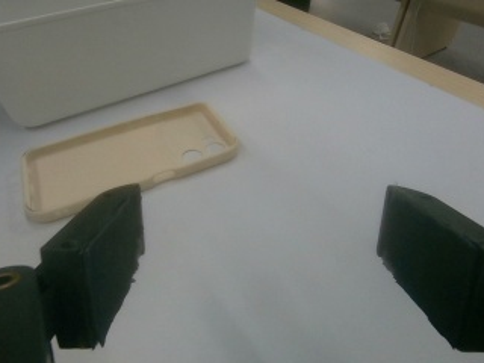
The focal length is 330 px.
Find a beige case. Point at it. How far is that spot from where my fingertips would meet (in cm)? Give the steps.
Where the fingertips would meet: at (257, 200), depth ≈ 11.2 cm
Beige case: at (115, 159), depth ≈ 27.3 cm
Forward = object depth - fingertip depth = 27.3 - 11.2 = 16.1 cm
Right of the fingertips ≈ -10.4 cm
Down from the fingertips ≈ -2.5 cm
Straight-line distance = √(forward² + right² + down²) = √(16.1² + (-10.4)² + (-2.5)²) = 19.3 cm
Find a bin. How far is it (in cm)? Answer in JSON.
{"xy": [106, 46], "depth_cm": 29.0}
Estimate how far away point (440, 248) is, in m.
0.074
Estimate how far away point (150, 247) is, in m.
0.215
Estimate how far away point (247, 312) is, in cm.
18.4
